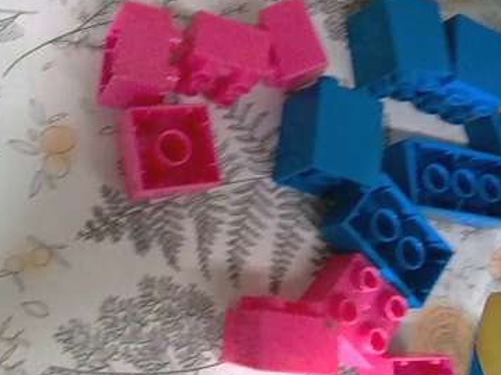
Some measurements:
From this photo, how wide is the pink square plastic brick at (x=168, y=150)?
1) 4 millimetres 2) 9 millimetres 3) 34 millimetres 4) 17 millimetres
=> 3
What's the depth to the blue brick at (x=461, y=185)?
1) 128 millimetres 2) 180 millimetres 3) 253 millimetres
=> 3
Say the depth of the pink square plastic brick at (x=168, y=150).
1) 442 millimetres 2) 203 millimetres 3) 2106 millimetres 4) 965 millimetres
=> 2
